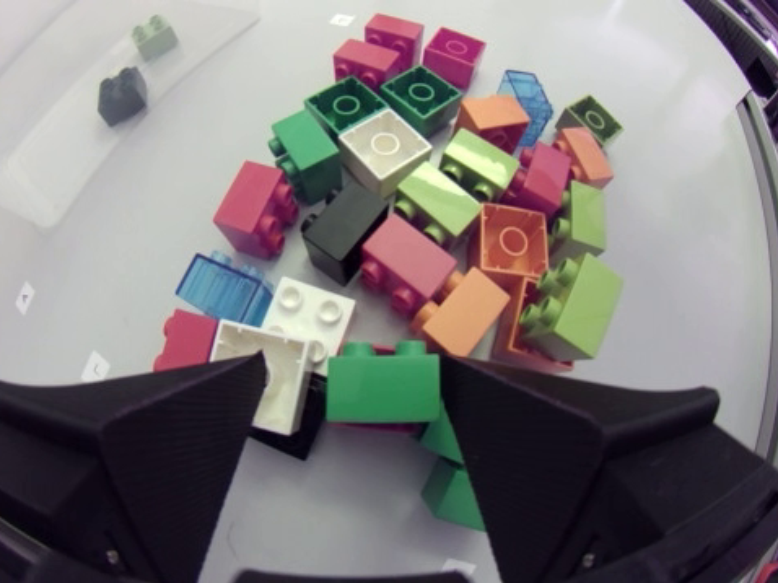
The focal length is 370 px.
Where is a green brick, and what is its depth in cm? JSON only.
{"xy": [383, 388], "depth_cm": 9.7}
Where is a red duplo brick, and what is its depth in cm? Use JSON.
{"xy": [256, 214], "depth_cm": 14.3}
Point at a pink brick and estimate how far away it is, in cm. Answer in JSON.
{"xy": [393, 33], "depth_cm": 18.1}
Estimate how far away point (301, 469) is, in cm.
13.7
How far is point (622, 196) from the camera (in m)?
0.177
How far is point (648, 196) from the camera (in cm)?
17.7
